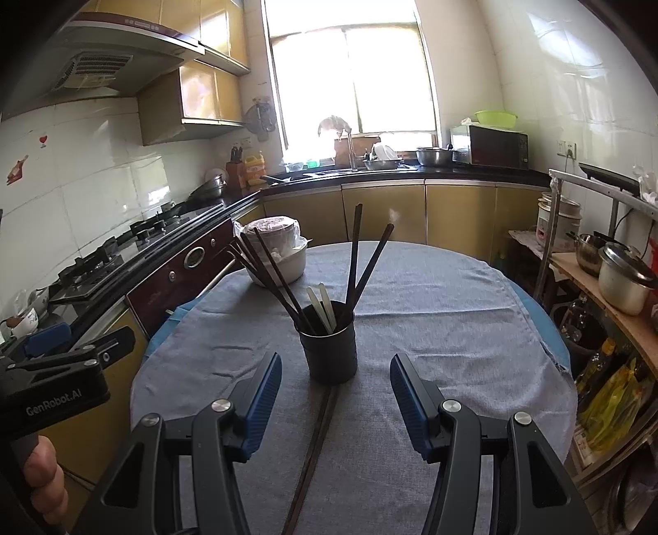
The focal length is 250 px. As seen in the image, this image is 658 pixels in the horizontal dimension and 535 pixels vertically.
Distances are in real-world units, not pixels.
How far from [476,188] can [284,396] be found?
1.310m

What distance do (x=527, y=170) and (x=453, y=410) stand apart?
1784 millimetres

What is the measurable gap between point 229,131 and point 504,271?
2.089 meters

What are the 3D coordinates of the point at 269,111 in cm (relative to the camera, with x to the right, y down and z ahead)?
(-45.6, -129.4, 145.4)

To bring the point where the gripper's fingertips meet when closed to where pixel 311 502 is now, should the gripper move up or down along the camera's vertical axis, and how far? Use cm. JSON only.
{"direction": "down", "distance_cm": 20.0}

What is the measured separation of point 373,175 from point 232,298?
0.919m

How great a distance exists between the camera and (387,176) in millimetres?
1148

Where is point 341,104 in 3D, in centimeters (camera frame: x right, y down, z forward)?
(6.4, -133.7, 146.0)

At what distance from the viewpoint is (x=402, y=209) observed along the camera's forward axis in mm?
1219

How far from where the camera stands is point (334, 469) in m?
0.244

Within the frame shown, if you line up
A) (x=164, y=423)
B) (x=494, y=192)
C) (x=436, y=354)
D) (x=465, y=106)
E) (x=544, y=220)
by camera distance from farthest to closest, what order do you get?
(x=465, y=106) → (x=494, y=192) → (x=544, y=220) → (x=436, y=354) → (x=164, y=423)

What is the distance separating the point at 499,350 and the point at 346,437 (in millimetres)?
285

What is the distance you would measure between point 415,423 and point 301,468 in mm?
246

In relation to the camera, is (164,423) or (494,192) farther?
(494,192)

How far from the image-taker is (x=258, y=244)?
57.2 centimetres

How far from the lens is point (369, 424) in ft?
0.965

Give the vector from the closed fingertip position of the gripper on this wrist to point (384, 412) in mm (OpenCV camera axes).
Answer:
(68, 126, 177)

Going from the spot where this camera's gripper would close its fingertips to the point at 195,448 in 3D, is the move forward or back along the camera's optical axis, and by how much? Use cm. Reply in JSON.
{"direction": "back", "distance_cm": 7.3}

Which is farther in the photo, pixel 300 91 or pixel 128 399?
pixel 300 91

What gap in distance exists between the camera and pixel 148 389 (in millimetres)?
365

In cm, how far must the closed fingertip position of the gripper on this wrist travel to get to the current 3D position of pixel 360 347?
30.2

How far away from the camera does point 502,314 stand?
0.422m

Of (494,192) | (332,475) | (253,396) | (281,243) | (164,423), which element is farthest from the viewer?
(494,192)

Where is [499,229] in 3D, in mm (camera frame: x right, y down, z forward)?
(939, -347, 1176)

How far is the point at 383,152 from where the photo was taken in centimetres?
129.9

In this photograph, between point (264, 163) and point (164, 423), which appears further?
point (264, 163)

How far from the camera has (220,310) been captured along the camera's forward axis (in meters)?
0.579
